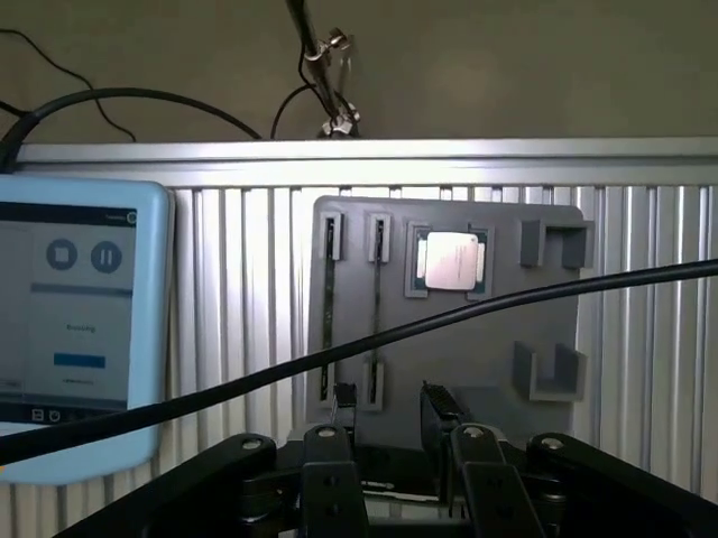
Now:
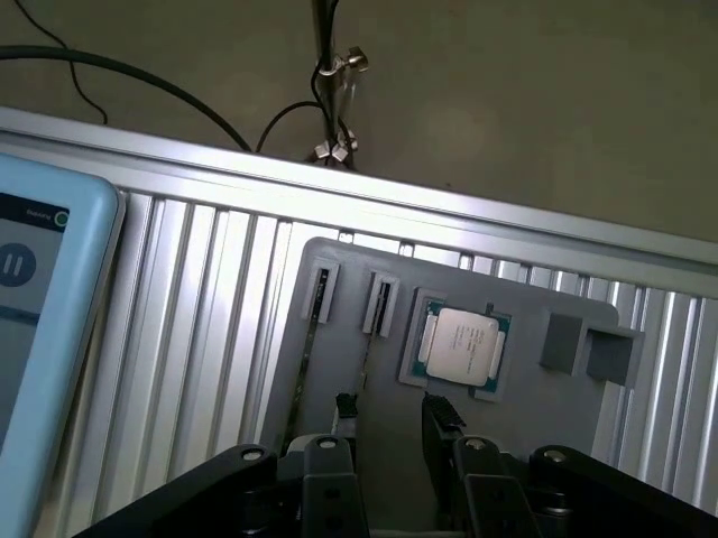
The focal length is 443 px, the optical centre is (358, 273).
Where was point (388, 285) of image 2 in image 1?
[381, 221]
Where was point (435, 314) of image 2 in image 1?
[424, 238]
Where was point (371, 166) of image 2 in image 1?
[377, 129]
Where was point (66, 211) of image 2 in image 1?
[134, 211]
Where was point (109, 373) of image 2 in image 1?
[187, 329]
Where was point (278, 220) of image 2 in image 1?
[290, 189]
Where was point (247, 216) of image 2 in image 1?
[265, 191]
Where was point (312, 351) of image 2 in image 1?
[334, 282]
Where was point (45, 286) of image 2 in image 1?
[131, 268]
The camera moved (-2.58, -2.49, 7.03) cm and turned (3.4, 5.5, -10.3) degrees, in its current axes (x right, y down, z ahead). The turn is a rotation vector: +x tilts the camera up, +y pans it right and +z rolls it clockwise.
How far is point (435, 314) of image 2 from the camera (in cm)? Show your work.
Match in image 1: (424, 238)
Lens distortion: small
With the camera's turn undone = (424, 238) rotated by (-3.4, -5.5, 10.3) degrees = (384, 273)
Disparity in x = 384 − 435 = -51 px
Pixels from centre = 384 − 358 = 26 px
Depth = (focal length × move right − pixels from centre × move ahead) ÷ disparity = (443 × (-2.58) − 26 × 7.03) ÷ (-51) = (-1142.94 − 182.78) ÷ (-51) = -1325.72 ÷ (-51) = 26.0 cm
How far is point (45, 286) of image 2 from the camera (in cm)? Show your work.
Match in image 1: (131, 268)
Lens distortion: small
With the camera's turn undone = (131, 268) rotated by (-3.4, -5.5, 10.3) degrees = (78, 248)
Disparity in y = 248 − 286 = -38 px
Pixels from centre = 248 − 273 = -25 px
Depth = (focal length × move down − pixels from centre × move ahead) ÷ disparity = (443 × (-2.49) − (-25) × 7.03) ÷ (-38) = (-1103.07 − (-175.75)) ÷ (-38) = -927.32 ÷ (-38) = 24.4 cm
